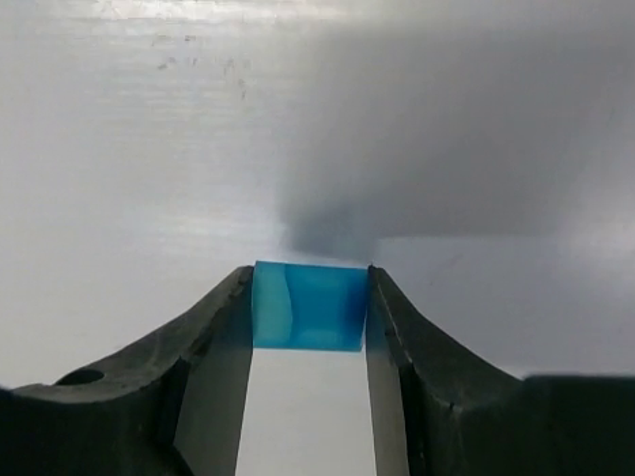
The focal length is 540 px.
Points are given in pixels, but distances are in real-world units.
Let me check the distance from the point at column 181, row 435 to the point at column 584, row 37.
0.124 m.
What's the z-distance of the point at column 72, row 68 from the camera?
0.149 m.
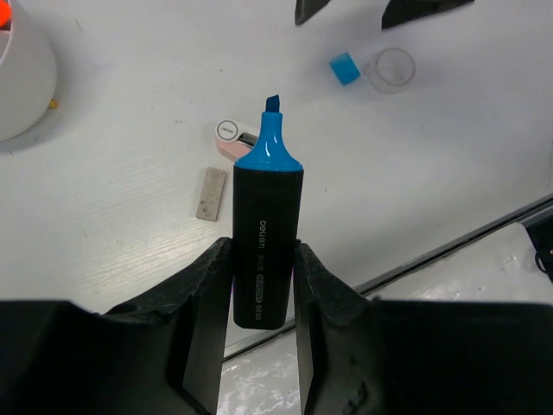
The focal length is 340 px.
Let me check the distance from the point at column 232, row 58 to the point at column 217, row 316.
0.374 m.
What's the z-distance of the point at column 217, row 316 from the camera?
0.068 m.
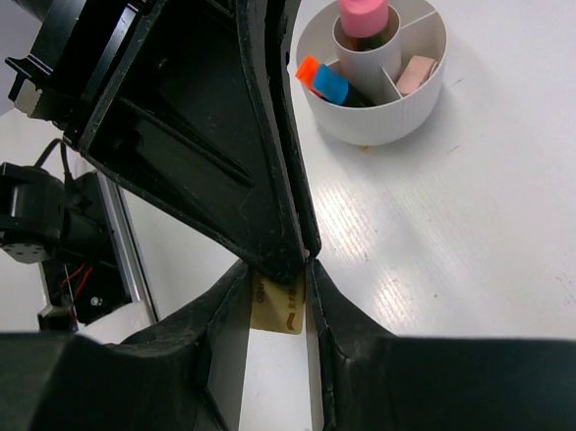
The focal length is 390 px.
Let me check the distance from the point at column 500, row 224 to the point at column 306, row 225.
0.312 m.
What's the z-distance of the point at column 479, row 327 from the camera?
0.354 m.
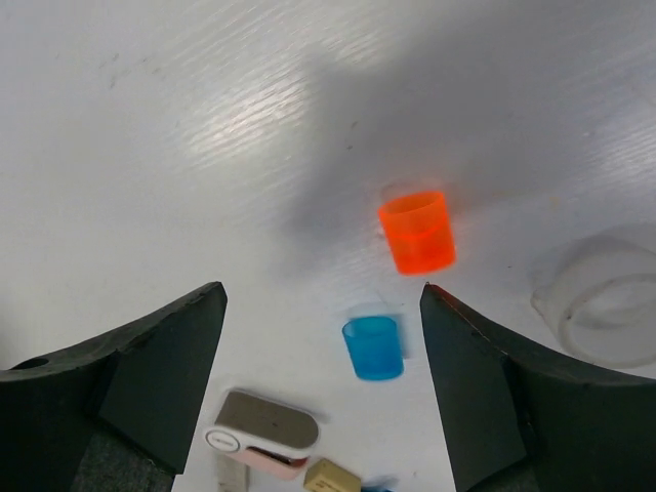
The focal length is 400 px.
Let me check the distance from the point at column 421, row 124 to the point at column 633, row 180.
0.082 m.
What's the z-distance of the point at column 421, row 124 from the camera?
0.153 m.
